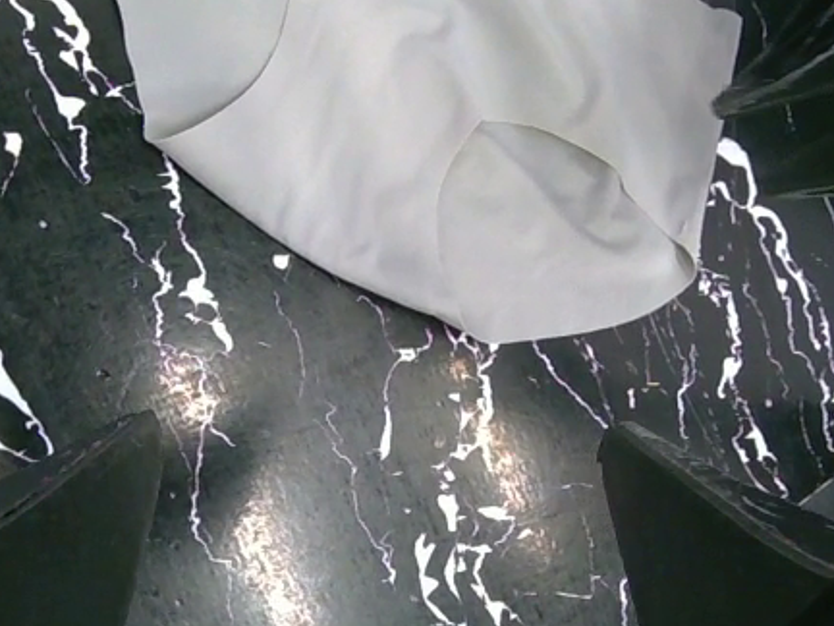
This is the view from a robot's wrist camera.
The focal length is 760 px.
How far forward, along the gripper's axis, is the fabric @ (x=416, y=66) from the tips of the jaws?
about 18.6 cm
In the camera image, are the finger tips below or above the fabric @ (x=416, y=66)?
below
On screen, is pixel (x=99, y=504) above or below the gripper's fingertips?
below
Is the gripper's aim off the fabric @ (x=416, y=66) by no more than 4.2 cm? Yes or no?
yes
